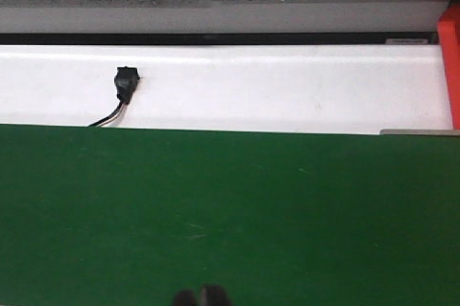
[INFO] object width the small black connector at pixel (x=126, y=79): 2.3 centimeters
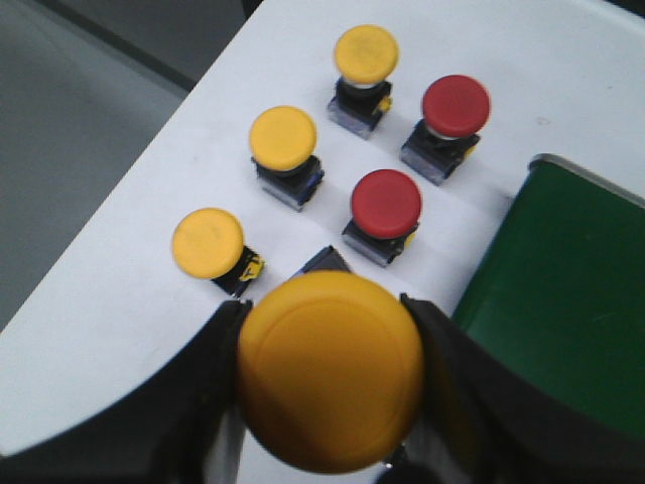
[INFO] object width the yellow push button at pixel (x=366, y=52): 3.6 centimeters
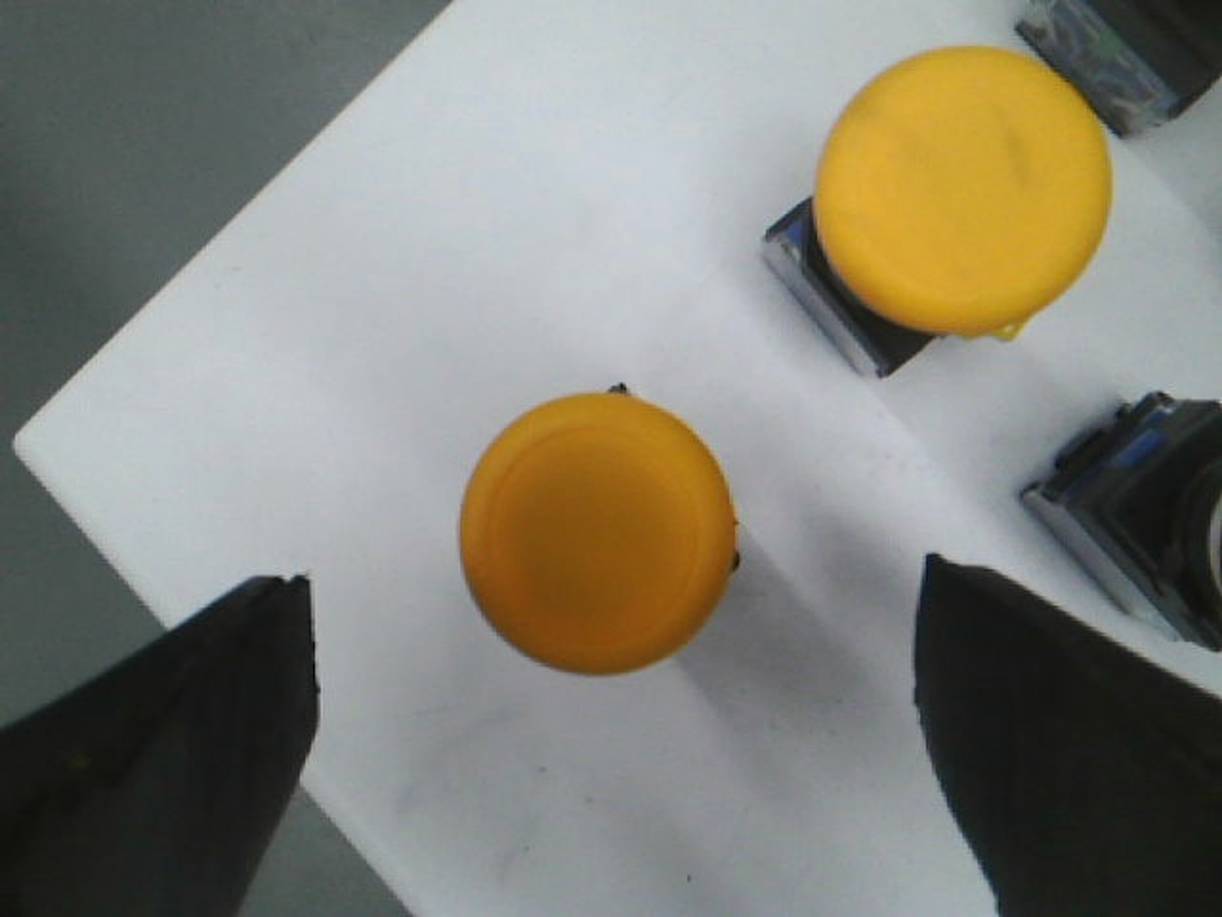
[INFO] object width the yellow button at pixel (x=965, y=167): 3.8 centimeters
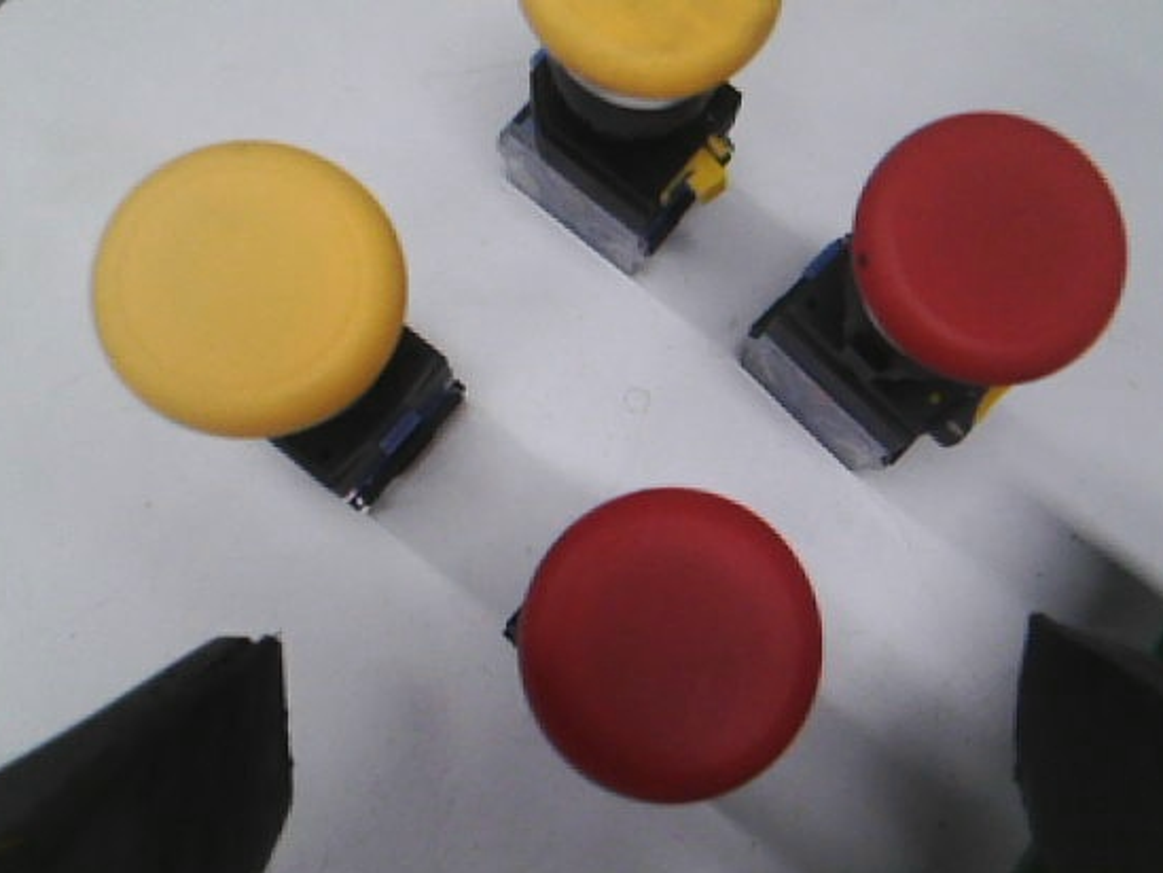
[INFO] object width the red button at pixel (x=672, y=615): 3.8 centimeters
